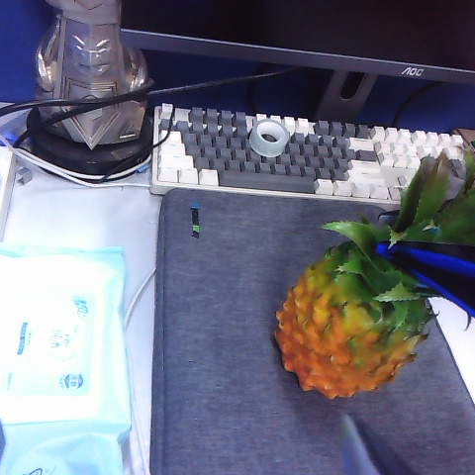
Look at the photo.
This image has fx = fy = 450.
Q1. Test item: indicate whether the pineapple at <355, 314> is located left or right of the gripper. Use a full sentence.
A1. From the hand's current position, the pineapple at <355, 314> is to the right.

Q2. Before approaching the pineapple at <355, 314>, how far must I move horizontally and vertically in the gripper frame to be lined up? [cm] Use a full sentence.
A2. Aligning the claw with the pineapple at <355, 314> in the gripper's own frame takes 10.3 centimeters to the right and 11.0 centimeters down.

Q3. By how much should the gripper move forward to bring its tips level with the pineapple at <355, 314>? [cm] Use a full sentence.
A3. Only counting the approach direction, the pineapple at <355, 314> is forward of the fingertip plane by 17.4 centimeters.

